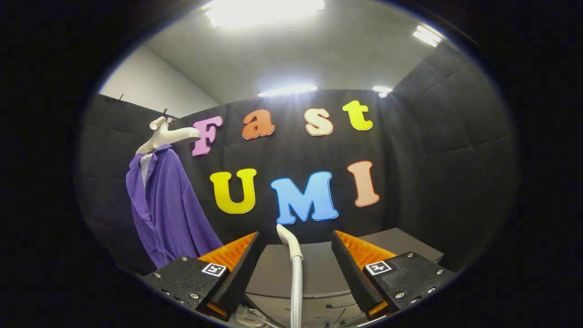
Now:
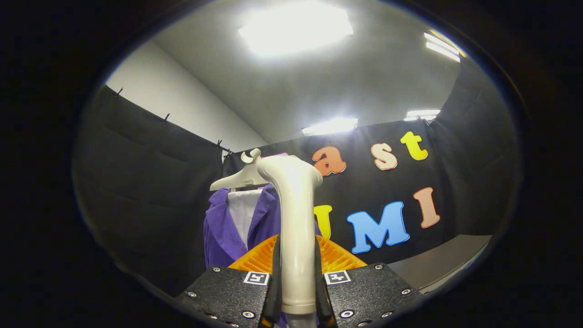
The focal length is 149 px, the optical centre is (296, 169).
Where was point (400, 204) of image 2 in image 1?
[327, 174]
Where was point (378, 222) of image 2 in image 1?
[302, 192]
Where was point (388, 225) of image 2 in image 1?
[314, 197]
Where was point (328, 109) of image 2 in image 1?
[287, 75]
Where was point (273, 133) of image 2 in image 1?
[230, 98]
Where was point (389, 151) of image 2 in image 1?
[325, 117]
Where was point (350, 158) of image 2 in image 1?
[281, 121]
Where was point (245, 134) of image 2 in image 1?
[200, 100]
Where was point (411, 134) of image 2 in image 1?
[356, 103]
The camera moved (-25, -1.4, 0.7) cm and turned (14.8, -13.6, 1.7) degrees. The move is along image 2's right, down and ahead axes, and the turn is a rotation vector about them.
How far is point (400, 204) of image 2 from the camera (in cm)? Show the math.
In image 1: (327, 174)
Lens distortion: too large to triangulate
Depth ≈ 71.8 cm
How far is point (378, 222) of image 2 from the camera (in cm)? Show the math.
In image 1: (302, 192)
Lens distortion: too large to triangulate
Depth ≈ 71.8 cm
